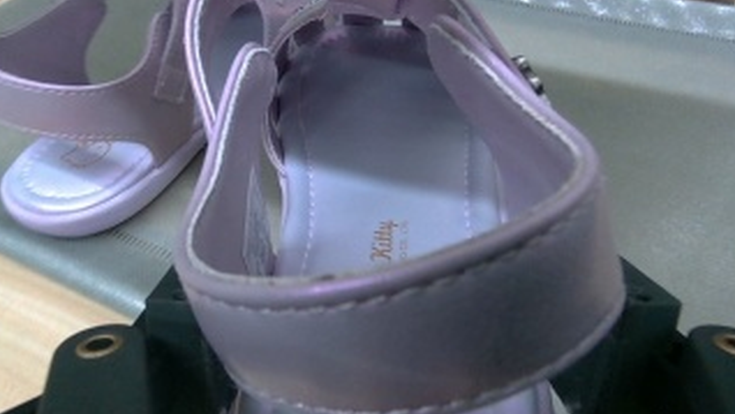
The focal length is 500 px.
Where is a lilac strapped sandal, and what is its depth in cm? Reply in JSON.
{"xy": [121, 139], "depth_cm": 16.2}
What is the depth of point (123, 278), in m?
0.163
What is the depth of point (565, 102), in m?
0.218
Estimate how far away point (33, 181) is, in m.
0.176
